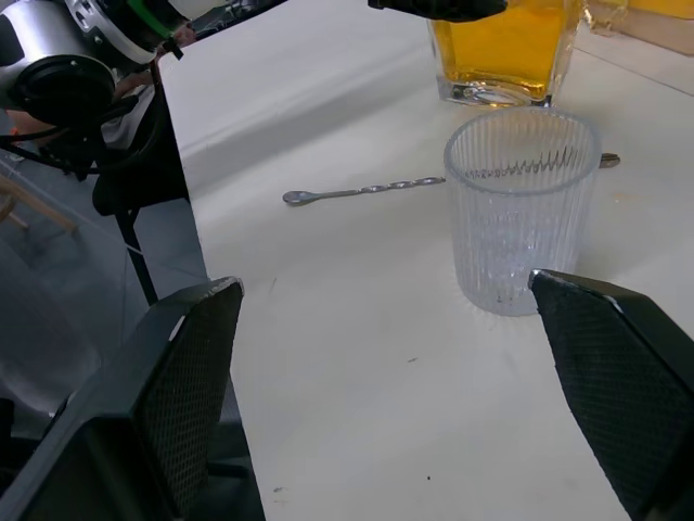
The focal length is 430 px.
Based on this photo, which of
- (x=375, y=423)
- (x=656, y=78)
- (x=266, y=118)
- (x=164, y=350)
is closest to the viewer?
(x=164, y=350)

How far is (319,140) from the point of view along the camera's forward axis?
0.41 meters

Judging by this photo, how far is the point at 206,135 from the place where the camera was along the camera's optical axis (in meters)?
0.47

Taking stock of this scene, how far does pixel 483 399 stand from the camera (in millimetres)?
214

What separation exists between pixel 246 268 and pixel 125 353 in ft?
0.84

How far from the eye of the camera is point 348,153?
38.1 centimetres

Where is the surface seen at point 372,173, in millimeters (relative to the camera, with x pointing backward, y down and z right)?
(-355, -69, 22)

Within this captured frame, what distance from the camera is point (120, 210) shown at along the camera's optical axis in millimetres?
1077

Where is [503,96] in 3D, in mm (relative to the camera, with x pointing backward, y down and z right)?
(-360, -137, 135)

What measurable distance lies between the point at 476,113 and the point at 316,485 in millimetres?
321

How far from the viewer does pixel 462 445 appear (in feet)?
0.67

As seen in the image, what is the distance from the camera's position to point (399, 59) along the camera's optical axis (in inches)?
18.76

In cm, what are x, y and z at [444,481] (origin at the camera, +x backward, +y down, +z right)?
(-19.4, 10.4, 4.5)

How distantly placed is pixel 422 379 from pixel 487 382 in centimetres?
3.4

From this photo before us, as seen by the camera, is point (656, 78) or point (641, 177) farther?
point (656, 78)

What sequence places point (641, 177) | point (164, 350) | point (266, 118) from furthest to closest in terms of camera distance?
point (266, 118), point (641, 177), point (164, 350)

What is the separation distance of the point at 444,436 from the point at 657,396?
159mm

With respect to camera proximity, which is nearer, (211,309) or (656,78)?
(211,309)

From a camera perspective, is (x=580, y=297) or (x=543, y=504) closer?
(x=580, y=297)

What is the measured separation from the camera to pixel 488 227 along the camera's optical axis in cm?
19.6

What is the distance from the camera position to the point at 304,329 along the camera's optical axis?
26.7cm

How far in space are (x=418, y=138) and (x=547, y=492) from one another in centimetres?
28.1

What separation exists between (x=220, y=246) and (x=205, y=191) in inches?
3.29
